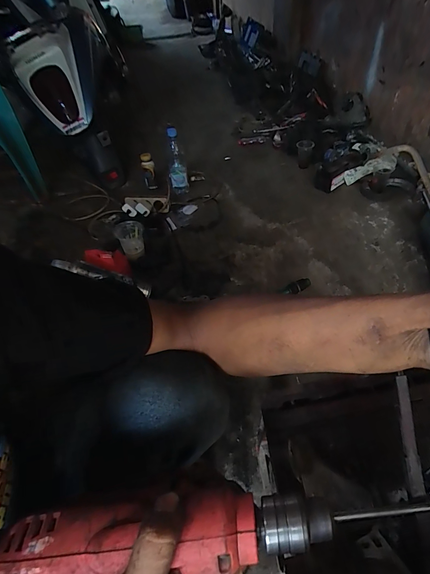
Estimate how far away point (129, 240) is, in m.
0.949
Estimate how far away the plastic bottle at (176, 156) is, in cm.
116.7
